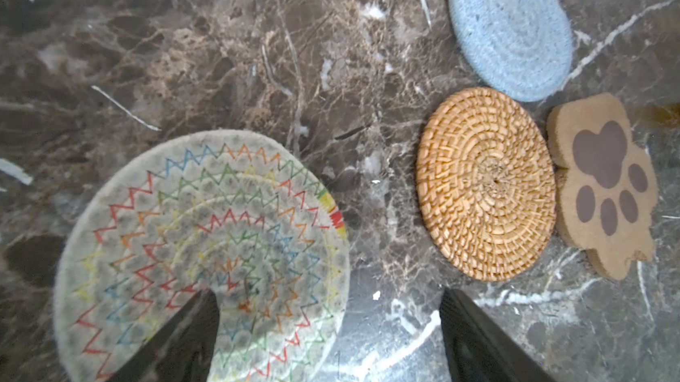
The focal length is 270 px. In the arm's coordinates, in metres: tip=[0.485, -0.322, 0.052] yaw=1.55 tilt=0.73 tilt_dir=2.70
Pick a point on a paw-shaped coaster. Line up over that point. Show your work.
Paw-shaped coaster: pixel (607, 183)
Where the gripper would land: (308, 290)
Error right in the picture ≈ 0.221 m
Error up in the picture ≈ 0.046 m
Picture right, in the arm's axes = (cos(yaw), sin(yaw)) = (cos(1.55), sin(1.55)) = (0.021, 1.000)
Picture up, in the arm's axes = (-sin(yaw), cos(yaw)) = (-1.000, 0.021)
Move = error right × picture right + error up × picture up = 0.221 × (0.021, 1.000) + 0.046 × (-1.000, 0.021) = (-0.041, 0.222) m
Goal = tip + move = (0.485, -0.322) + (-0.041, 0.222) = (0.444, -0.100) m
Distance to move = √((-0.041)² + 0.222²) = 0.226 m
Lined up before moving (within 0.02 m)? 0.226 ≥ 0.02, so no
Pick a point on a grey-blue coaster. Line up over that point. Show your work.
Grey-blue coaster: pixel (510, 20)
Where the gripper would land: (308, 290)
Error right in the picture ≈ 0.138 m
Error up in the picture ≈ 0.147 m
Picture right, in the arm's axes = (cos(yaw), sin(yaw)) = (cos(1.55), sin(1.55)) = (0.021, 1.000)
Picture up, in the arm's axes = (-sin(yaw), cos(yaw)) = (-1.000, 0.021)
Move = error right × picture right + error up × picture up = 0.138 × (0.021, 1.000) + 0.147 × (-1.000, 0.021) = (-0.144, 0.141) m
Goal = tip + move = (0.485, -0.322) + (-0.144, 0.141) = (0.341, -0.181) m
Distance to move = √((-0.144)² + 0.141²) = 0.202 m
Lined up before moving (within 0.02 m)? 0.202 ≥ 0.02, so no
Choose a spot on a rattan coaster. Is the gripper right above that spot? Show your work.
Rattan coaster: pixel (485, 178)
Where the gripper would land: (308, 290)
Error right in the picture ≈ 0.107 m
Error up in the picture ≈ 0.047 m
Picture right, in the arm's axes = (cos(yaw), sin(yaw)) = (cos(1.55), sin(1.55)) = (0.021, 1.000)
Picture up, in the arm's axes = (-sin(yaw), cos(yaw)) = (-1.000, 0.021)
Move = error right × picture right + error up × picture up = 0.107 × (0.021, 1.000) + 0.047 × (-1.000, 0.021) = (-0.045, 0.108) m
Goal = tip + move = (0.485, -0.322) + (-0.045, 0.108) = (0.440, -0.214) m
Distance to move = √((-0.045)² + 0.108²) = 0.117 m
Lined up (within 0.02 m)? 0.117 ≥ 0.02, so no
